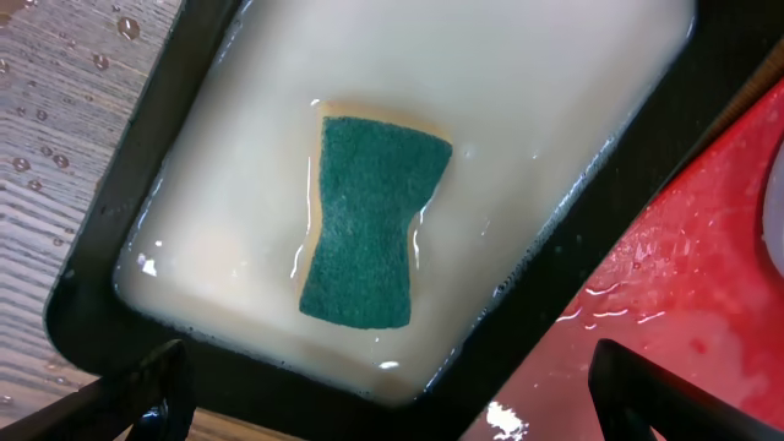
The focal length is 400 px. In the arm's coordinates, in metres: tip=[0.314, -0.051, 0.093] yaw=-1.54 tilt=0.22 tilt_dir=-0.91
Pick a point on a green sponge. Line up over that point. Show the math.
Green sponge: at (366, 221)
Going straight down, the gripper lands at: (354, 230)
Offset right in the picture ≈ 0.006 m
Offset up in the picture ≈ 0.004 m
Picture right, in the arm's axes = (cos(yaw), sin(yaw)) = (cos(-1.54), sin(-1.54)) = (0.031, -1.000)
Picture up, in the arm's axes = (-sin(yaw), cos(yaw)) = (1.000, 0.031)
Move = offset right × picture right + offset up × picture up = 0.006 × (0.031, -1.000) + 0.004 × (1.000, 0.031) = (0.004, -0.006) m
Target = tip + move = (0.314, -0.051) + (0.004, -0.006) = (0.318, -0.057) m
Distance to move = √(0.004² + (-0.006)²) = 0.007 m
Lined up before moving (within 0.02 m)? 0.007 < 0.02, so yes
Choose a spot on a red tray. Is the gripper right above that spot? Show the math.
Red tray: at (709, 282)
Going straight down, the gripper lands at: (354, 230)
Offset right in the picture ≈ 0.217 m
Offset up in the picture ≈ -0.049 m
Picture right, in the arm's axes = (cos(yaw), sin(yaw)) = (cos(-1.54), sin(-1.54)) = (0.031, -1.000)
Picture up, in the arm's axes = (-sin(yaw), cos(yaw)) = (1.000, 0.031)
Move = offset right × picture right + offset up × picture up = 0.217 × (0.031, -1.000) + (-0.049) × (1.000, 0.031) = (-0.042, -0.219) m
Target = tip + move = (0.314, -0.051) + (-0.042, -0.219) = (0.272, -0.270) m
Distance to move = √((-0.042)² + (-0.219)²) = 0.223 m
Lined up (within 0.02 m)? 0.223 ≥ 0.02, so no
